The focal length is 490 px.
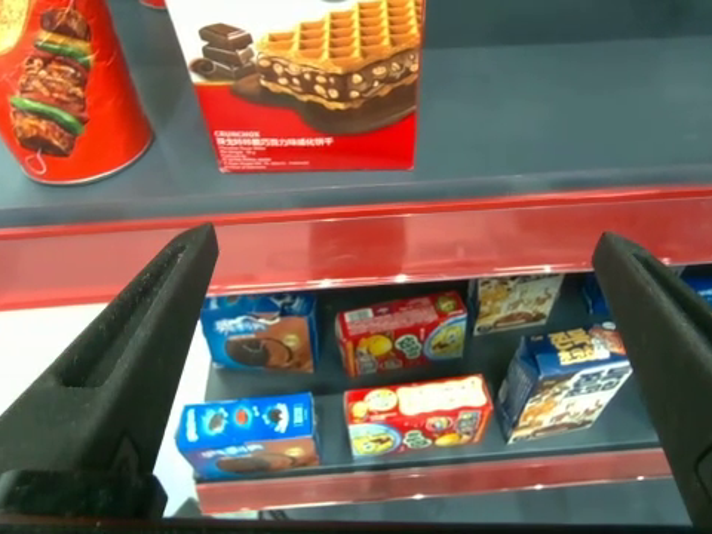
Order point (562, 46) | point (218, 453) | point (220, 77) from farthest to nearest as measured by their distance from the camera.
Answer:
point (218, 453) > point (562, 46) > point (220, 77)

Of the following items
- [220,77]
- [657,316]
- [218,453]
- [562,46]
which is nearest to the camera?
[657,316]

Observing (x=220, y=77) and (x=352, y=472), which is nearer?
(x=220, y=77)

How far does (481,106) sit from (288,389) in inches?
16.22

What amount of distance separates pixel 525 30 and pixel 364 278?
0.663ft

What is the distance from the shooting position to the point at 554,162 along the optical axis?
22.7cm

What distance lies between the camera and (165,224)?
217mm

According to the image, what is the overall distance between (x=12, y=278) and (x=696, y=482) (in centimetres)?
26.0

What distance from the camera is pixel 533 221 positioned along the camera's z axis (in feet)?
0.721

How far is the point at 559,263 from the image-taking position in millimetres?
235

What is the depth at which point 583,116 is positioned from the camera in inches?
9.81

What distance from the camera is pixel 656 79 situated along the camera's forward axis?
0.888ft

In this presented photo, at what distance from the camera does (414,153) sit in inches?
9.19

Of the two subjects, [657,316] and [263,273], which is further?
[263,273]

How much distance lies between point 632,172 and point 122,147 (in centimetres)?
23.9

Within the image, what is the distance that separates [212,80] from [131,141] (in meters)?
0.065

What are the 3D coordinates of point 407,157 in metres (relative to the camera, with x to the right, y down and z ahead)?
(0.023, -0.050, 0.221)

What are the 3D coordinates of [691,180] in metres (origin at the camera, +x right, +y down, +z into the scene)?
(0.157, -0.041, 0.222)

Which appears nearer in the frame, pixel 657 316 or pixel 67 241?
pixel 657 316

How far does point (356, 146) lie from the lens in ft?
0.708

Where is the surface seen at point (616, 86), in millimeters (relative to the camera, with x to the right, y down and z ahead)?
(145, -100, 266)

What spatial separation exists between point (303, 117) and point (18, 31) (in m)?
0.110

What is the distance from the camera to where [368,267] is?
23.0cm
